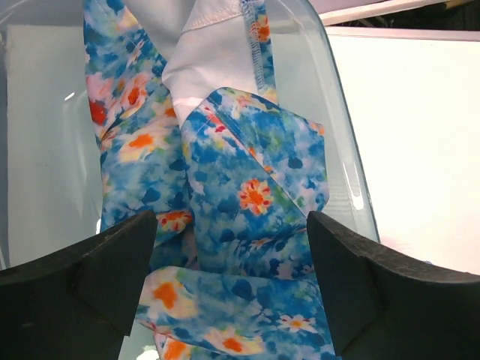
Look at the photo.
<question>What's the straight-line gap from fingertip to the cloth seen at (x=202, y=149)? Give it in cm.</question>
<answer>6.4</answer>
